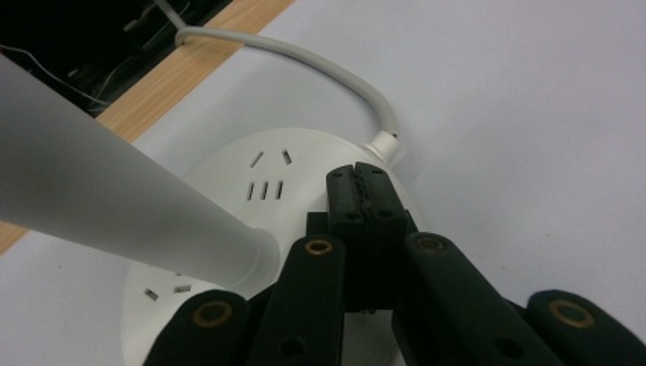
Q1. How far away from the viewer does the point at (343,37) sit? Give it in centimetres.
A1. 19.5 cm

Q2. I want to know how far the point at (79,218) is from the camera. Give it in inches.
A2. 2.4 in

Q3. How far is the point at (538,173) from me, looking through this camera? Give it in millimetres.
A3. 125 mm

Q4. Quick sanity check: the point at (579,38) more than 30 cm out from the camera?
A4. No

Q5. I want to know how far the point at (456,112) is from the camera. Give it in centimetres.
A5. 14.8 cm

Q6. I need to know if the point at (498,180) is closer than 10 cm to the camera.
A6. No

